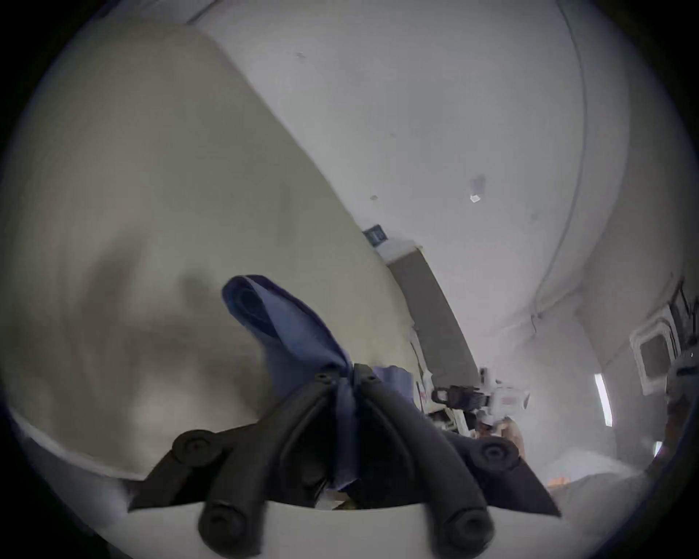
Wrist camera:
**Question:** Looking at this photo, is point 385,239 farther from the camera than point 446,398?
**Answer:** yes

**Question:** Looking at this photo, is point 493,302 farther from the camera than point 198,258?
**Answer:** yes

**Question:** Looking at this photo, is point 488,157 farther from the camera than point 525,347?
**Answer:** no

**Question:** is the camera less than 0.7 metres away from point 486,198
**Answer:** no

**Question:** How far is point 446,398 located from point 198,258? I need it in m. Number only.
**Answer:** 0.50

